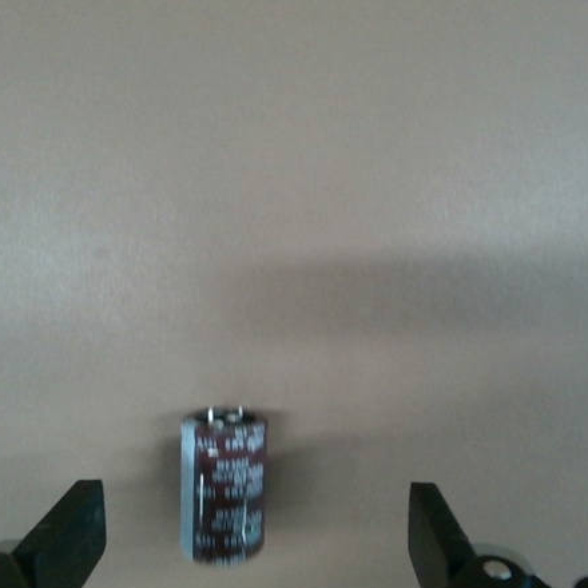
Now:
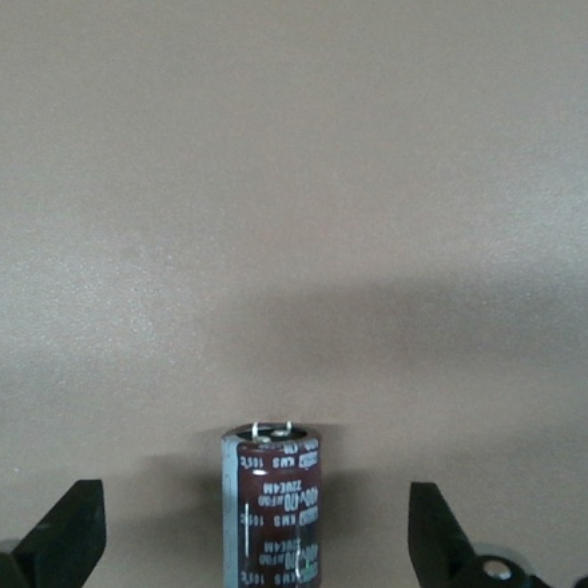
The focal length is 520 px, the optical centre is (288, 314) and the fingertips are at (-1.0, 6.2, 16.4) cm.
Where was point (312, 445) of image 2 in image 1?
[259, 429]
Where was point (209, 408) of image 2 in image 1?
[171, 391]
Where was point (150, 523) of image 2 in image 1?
[116, 493]
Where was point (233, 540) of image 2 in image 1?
[189, 508]
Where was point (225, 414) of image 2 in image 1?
[185, 398]
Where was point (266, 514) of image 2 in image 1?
[218, 487]
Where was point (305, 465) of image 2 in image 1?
[252, 446]
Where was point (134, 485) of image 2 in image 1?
[102, 461]
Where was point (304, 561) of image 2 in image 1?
[249, 526]
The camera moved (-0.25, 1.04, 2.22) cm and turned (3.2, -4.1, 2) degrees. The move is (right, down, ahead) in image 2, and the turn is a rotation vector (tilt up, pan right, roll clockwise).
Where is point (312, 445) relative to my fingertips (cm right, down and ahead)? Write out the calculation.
Same point in image 1: (259, 429)
Lens distortion: small
Corrected for the turn = (259, 429) rotated by (-3.2, 4.1, -2) degrees = (301, 460)
Shift in y = 460 - 445 = 15 px
Pixels from centre = 460 - 314 = 146 px
Depth = (focal length * move down - pixels from centre * move ahead) / shift = (520 * 1.04 - 146 * 2.22) / 15 = (540.8 - 324.12) / 15 = 216.68 / 15 = 14.4 cm
Right of the camera = (x - centre x) * depth / focal length = (312 - 288) * 14.4 / 520 = 0.7 cm
Down from the camera = (y - centre y) * depth / focal length = (445 - 314) * 14.4 / 520 = 3.6 cm
From the fingertips = (right, down, depth) - fingertips = (0.7, 3.6, 14.4) - (-1.0, 6.2, 16.4) = (1.7, -2.6, -2.0) cm
Between the fingers? no
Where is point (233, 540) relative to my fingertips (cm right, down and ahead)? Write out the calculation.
Same point in image 1: (189, 508)
Lens distortion: small
Corrected for the turn = (189, 508) rotated by (-3.2, 4.1, -2) degrees = (233, 542)
Shift in y = 542 - 540 = 2 px, too small to triangulate
Estimated depth ~ 14.7 cm
Right of the camera = (x - centre x) * depth / focal length = (233 - 288) * 14.7 / 520 = -1.6 cm
Down from the camera = (y - centre y) * depth / focal length = (540 - 314) * 14.7 / 520 = 6.4 cm
From the fingertips = (right, down, depth) - fingertips = (-1.6, 6.4, 14.7) - (-1.0, 6.2, 16.4) = (-0.6, 0.2, -1.7) cm
Between the fingers? yes
